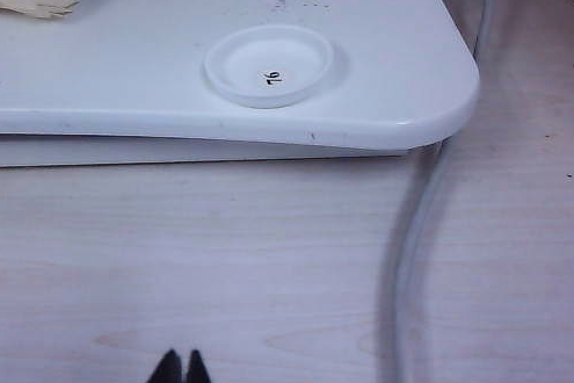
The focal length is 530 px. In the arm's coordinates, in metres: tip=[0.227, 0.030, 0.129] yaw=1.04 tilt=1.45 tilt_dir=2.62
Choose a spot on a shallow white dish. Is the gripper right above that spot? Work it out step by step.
Shallow white dish: pixel (270, 64)
Going straight down, the gripper lands: below the picture
Offset right in the picture ≈ 0.020 m
Offset up in the picture ≈ 0.205 m
Picture right, in the arm's axes = (cos(yaw), sin(yaw)) = (cos(1.04), sin(1.04)) = (0.506, 0.862)
Picture up, in the arm's axes = (-sin(yaw), cos(yaw)) = (-0.862, 0.506)
Move = offset right × picture right + offset up × picture up = 0.020 × (0.506, 0.862) + 0.205 × (-0.862, 0.506) = (-0.167, 0.121) m
New position = tip + move = (0.227, 0.030) + (-0.167, 0.121) = (0.060, 0.151) m
Distance to move = √((-0.167)² + 0.121²) = 0.206 m
Lined up (within 0.02 m)? 0.206 ≥ 0.02, so no
